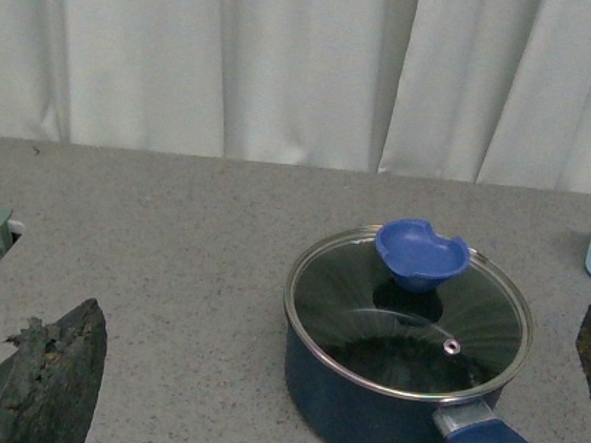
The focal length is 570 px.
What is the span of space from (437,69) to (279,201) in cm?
23.0

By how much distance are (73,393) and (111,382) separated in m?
0.367

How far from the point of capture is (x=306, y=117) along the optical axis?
68.8 cm

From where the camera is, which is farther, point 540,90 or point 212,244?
point 540,90

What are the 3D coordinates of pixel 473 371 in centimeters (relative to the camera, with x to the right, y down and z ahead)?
(11.2, 9.4, 35.9)

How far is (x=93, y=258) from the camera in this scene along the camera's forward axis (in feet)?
1.790

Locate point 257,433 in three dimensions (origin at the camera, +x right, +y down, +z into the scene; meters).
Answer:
(-0.027, 0.148, 0.396)

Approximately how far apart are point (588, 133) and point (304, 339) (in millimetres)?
512

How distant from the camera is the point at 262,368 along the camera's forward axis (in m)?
0.445

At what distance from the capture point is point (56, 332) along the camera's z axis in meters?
0.085

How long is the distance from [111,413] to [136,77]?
416 millimetres

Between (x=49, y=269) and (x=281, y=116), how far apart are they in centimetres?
32.4

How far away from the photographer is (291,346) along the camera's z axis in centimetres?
38.6

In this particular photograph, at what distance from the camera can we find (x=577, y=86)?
0.634 metres

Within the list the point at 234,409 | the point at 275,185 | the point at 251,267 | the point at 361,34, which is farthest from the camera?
the point at 275,185

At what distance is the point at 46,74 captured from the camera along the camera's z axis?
0.700 meters

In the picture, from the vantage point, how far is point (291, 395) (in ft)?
1.355

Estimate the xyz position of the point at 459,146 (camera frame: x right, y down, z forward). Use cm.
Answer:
(20.1, -9.3, 70.3)

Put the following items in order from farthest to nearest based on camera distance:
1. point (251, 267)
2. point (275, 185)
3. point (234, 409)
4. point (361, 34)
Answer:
point (275, 185) → point (361, 34) → point (251, 267) → point (234, 409)

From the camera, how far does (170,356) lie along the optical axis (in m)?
0.449

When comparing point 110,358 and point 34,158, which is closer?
point 110,358

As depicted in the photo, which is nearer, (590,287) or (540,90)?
(590,287)

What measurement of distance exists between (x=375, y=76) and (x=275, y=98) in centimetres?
12.2
